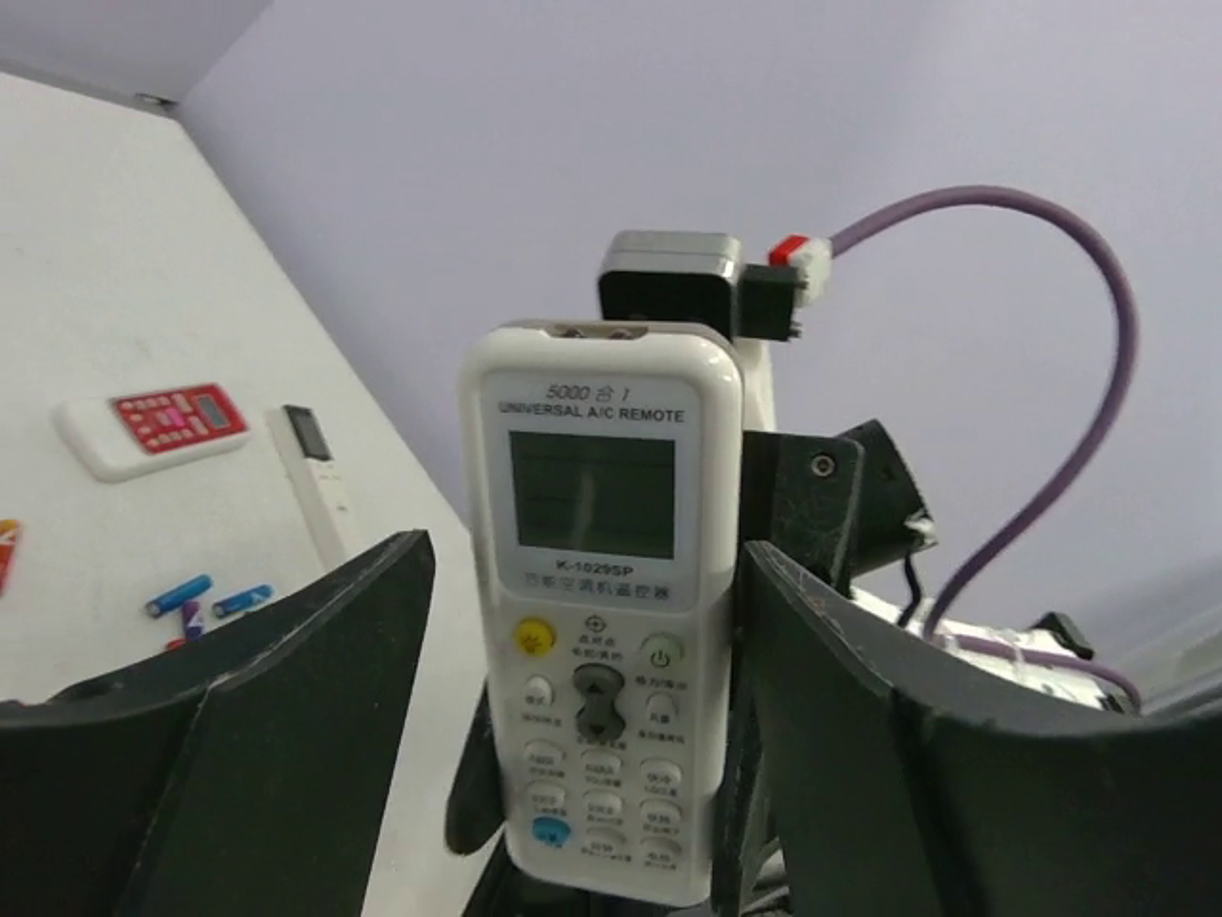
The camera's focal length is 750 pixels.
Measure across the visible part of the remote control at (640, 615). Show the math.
True span ~ 4.7 cm
Opposite edges: (484, 615), (728, 615)
Span in the image = 728 - 484 = 244 px
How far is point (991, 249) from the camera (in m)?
0.649
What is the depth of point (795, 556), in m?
0.200
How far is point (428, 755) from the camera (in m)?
0.553
